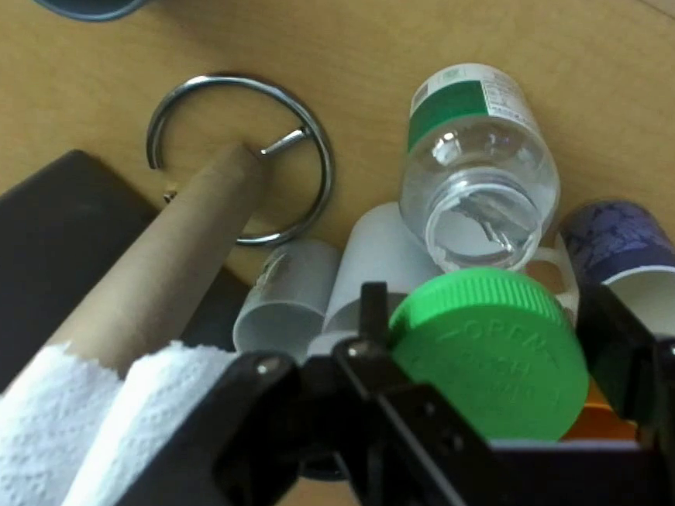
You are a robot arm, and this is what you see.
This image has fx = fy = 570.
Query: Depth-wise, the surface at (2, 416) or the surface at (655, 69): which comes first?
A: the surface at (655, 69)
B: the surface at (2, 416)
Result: B: the surface at (2, 416)
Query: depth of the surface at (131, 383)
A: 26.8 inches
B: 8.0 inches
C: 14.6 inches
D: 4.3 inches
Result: B: 8.0 inches
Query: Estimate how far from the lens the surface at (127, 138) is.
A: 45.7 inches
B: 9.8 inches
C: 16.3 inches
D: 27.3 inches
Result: C: 16.3 inches
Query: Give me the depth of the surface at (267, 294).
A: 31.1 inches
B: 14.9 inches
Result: B: 14.9 inches
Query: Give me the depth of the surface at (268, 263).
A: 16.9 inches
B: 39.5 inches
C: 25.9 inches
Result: A: 16.9 inches
